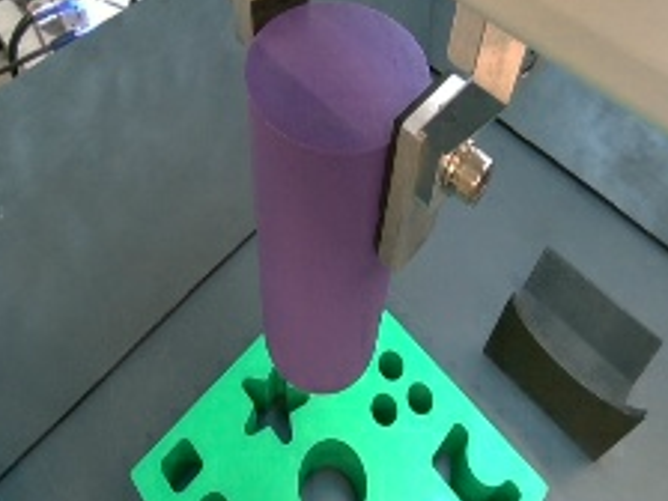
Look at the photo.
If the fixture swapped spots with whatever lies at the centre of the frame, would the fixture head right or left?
left
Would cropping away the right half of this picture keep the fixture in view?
no
